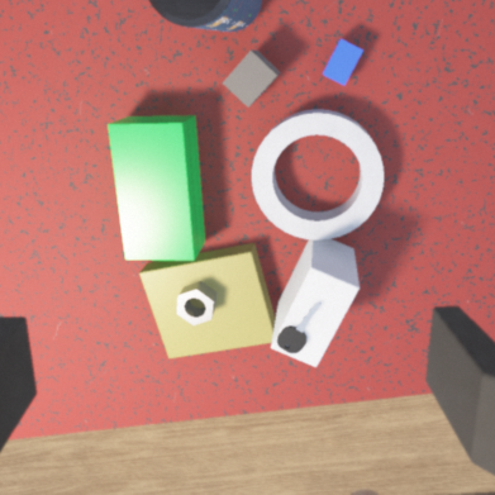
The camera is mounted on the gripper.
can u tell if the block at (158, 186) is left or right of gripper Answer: Should be left.
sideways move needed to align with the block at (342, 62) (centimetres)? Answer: 8 cm right or so.
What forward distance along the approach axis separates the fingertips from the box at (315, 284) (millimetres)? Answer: The box at (315, 284): 241 mm.
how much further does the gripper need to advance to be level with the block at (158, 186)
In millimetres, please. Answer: It's 293 mm.
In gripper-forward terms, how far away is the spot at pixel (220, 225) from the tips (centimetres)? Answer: 33 cm along the approach axis.
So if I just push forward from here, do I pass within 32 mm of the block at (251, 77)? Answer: no
